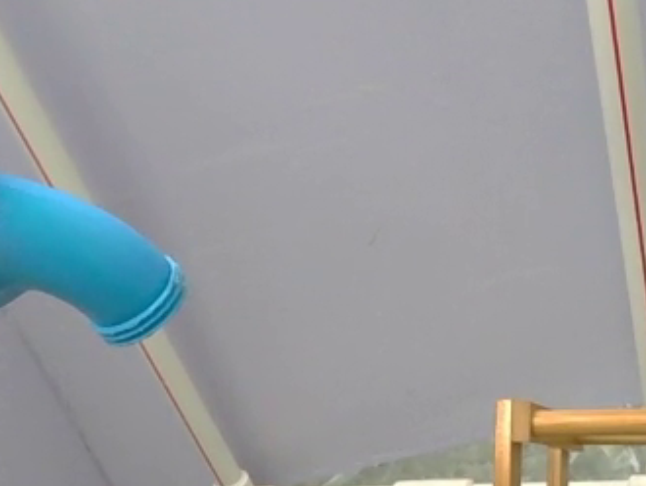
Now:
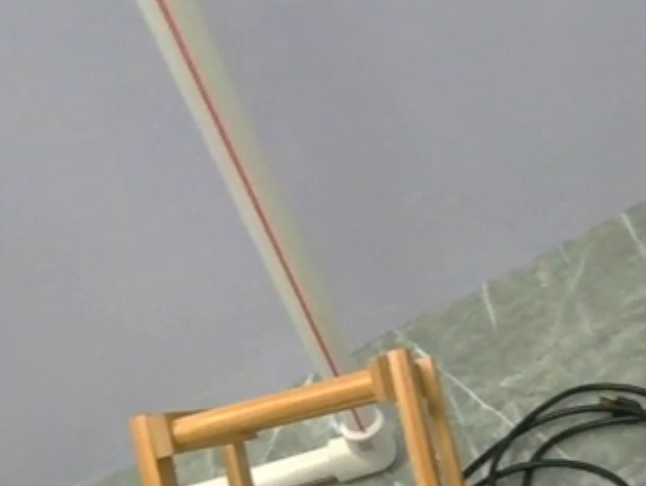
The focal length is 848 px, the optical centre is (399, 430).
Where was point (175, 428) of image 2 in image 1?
[535, 418]
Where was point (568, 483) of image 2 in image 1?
out of view
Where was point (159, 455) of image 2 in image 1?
[515, 439]
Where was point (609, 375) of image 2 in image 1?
out of view
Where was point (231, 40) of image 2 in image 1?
[637, 78]
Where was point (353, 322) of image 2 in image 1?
out of view
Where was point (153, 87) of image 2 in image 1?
[553, 111]
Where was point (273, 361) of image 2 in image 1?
[585, 388]
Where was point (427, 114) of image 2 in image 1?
out of view
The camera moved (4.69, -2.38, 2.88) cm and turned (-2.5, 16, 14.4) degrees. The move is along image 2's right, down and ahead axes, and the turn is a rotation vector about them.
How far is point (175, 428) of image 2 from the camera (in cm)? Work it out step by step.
Match in image 1: (535, 418)
Lens distortion: small
With the camera's turn undone = (535, 418) rotated by (2.5, -16, -14.4) degrees = (287, 378)
Disparity in x = 287 - 175 = 112 px
Pixels from centre = 287 - 399 = -112 px
Depth = (focal length · move right - pixels from centre · move ahead) / disparity = (848 · 4.69 - (-112) · 2.88) / 112 = (3977.12 - (-322.56)) / 112 = 4299.68 / 112 = 38.4 cm
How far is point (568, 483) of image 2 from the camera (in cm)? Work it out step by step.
Match in image 1: out of view, so can't triangulate
Depth by eye ≈ 59.6 cm
